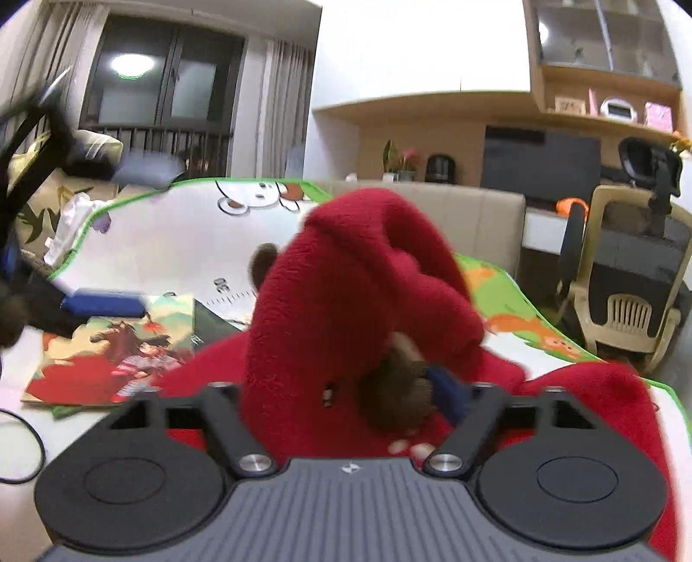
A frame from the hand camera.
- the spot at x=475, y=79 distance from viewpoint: 49.6 in
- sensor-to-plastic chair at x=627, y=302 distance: 30.3 in
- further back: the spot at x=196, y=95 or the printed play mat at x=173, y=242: The spot at x=196, y=95
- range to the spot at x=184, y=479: 1.8 in
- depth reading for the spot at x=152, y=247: 21.2 in
